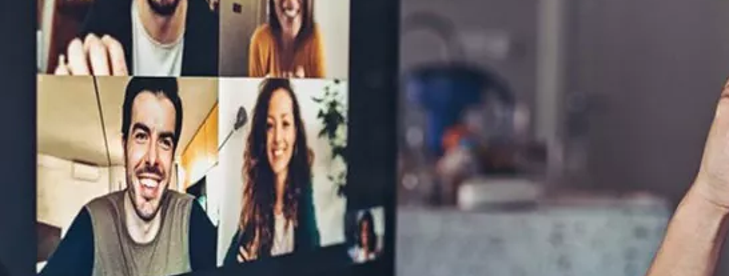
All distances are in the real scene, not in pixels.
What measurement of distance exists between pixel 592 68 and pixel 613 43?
0.14m

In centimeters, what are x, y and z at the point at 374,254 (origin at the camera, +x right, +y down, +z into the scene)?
(1, 11, 124)

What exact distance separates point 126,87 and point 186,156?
8 centimetres

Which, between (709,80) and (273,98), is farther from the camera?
(709,80)

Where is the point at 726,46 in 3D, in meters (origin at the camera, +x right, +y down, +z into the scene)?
(0.90, -0.23, 3.35)

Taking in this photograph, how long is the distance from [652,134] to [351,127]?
384 cm

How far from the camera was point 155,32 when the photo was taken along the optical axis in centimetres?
92

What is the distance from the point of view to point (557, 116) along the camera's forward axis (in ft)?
16.7

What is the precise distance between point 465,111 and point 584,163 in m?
1.41

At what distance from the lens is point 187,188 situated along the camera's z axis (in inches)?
37.9

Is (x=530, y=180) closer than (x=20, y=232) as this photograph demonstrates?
No

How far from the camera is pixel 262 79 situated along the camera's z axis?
3.43 ft

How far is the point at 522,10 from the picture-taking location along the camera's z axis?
17.0ft

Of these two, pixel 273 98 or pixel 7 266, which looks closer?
pixel 7 266

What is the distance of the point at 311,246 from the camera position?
1.14 m

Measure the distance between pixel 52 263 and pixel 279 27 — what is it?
0.30 meters

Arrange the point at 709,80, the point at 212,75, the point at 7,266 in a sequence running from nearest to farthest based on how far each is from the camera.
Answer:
the point at 7,266
the point at 212,75
the point at 709,80

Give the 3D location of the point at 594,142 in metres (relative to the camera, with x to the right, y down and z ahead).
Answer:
(0.86, 0.02, 5.07)

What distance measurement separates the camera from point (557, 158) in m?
4.65

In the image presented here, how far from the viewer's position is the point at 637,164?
16.2ft

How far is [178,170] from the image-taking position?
0.95m

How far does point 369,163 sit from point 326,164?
0.08m

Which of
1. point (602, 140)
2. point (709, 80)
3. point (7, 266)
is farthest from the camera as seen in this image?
point (602, 140)
